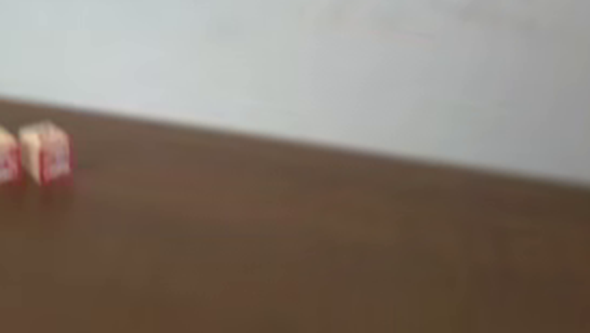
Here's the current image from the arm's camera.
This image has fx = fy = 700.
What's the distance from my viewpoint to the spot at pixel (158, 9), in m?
That's 0.600 metres.

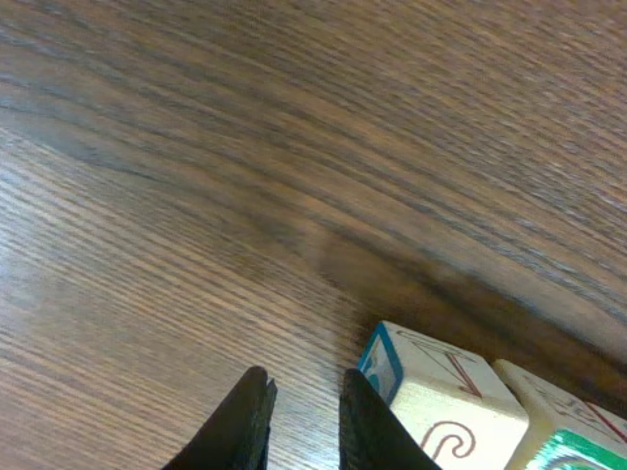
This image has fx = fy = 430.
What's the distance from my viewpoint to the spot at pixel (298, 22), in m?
That's 0.101 metres.

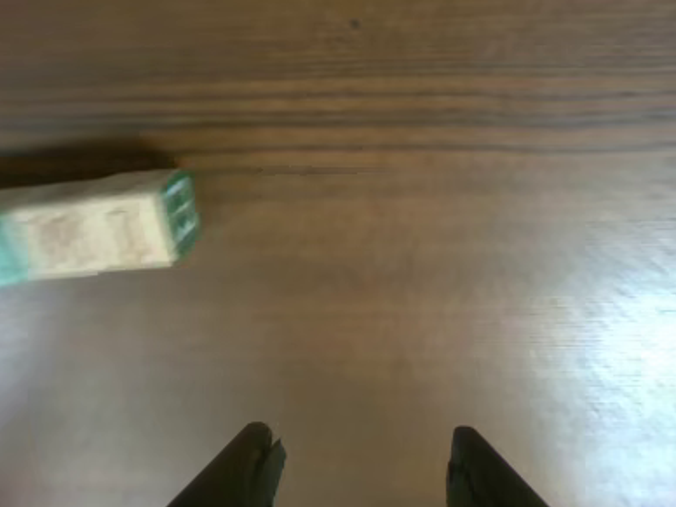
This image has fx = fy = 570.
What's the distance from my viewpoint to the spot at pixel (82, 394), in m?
That's 0.301 metres.

